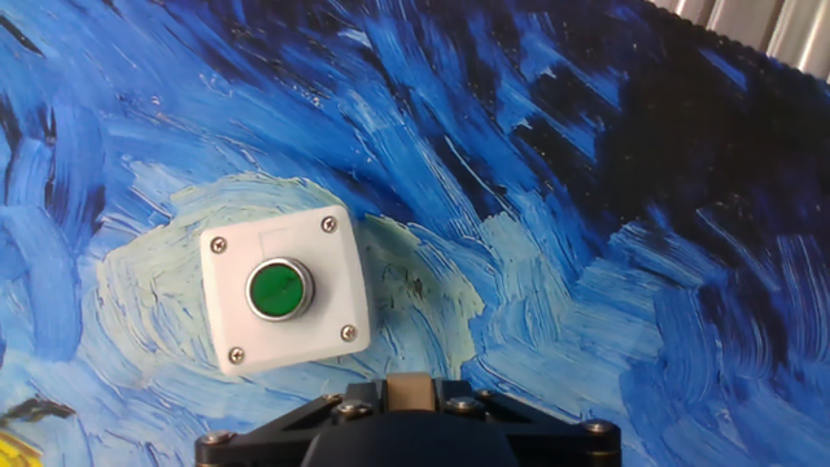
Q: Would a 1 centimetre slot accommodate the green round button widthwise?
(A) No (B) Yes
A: (A)
